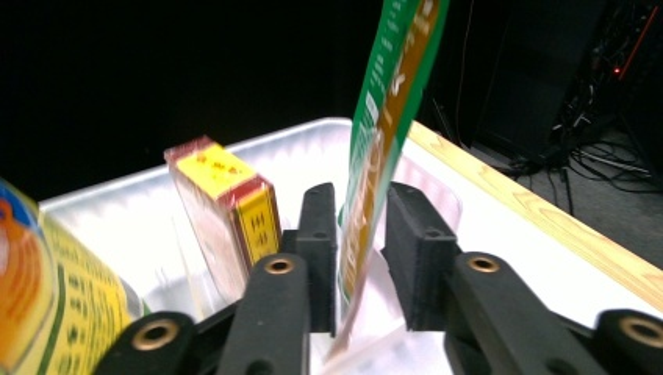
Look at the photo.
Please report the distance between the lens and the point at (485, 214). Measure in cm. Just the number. 30.5
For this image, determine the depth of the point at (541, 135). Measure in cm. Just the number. 130.8
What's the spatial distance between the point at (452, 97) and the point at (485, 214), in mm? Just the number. 1136
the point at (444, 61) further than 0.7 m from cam yes
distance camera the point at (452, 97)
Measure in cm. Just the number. 132.4
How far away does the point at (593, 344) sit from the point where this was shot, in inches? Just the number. 2.4
